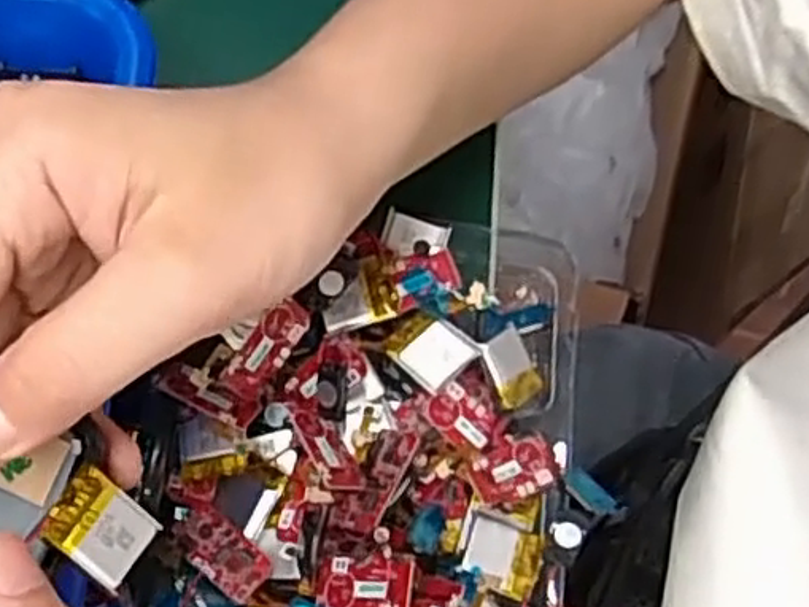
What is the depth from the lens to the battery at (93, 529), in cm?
20.9
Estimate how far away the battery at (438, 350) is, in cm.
28.1
